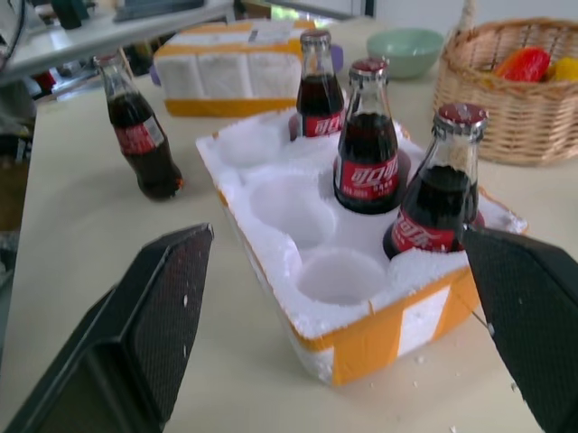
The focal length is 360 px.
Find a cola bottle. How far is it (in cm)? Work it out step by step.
Position in the image: (440, 198)
Edges: (422, 248), (481, 108)
Apparent span = sqrt((481 - 422)**2 + (248 - 108)**2) = 152 px
Real span ~ 9.3 cm
Depth = focal length * real span / apparent span = 360 * 9.3 / 152 = 22.0 cm
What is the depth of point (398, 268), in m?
0.230
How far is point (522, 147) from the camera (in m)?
0.412
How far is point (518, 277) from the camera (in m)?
0.076
